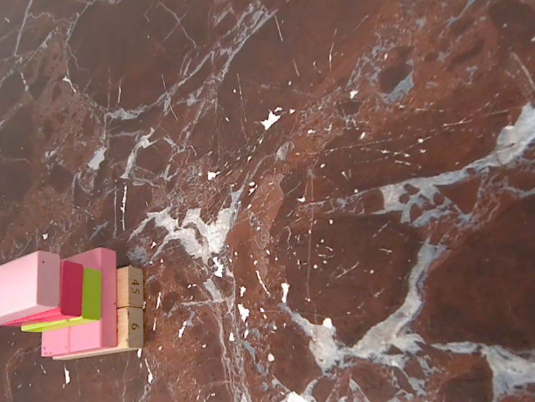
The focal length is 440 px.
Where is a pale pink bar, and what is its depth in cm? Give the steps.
Position in the image: (20, 289)
Edges: (9, 261), (26, 316)
Size in the image = sqrt((26 - 9)^2 + (316 - 261)^2) = 58 px
Real size: about 3.4 cm
Depth = focal length * real size / size in the image = 440 * 3.4 / 58 = 25.8 cm
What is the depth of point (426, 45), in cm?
22.9
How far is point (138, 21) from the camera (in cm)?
36.3
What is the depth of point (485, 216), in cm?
19.8
